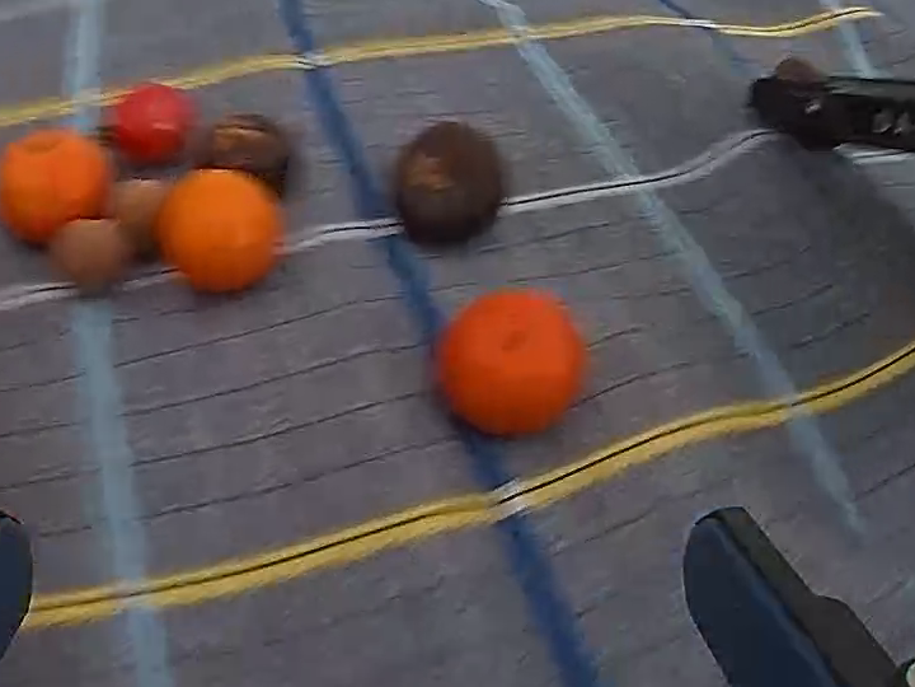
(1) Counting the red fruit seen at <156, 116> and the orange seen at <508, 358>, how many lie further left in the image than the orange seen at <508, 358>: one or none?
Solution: one
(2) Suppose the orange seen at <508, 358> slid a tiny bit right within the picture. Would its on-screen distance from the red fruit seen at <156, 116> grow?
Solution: yes
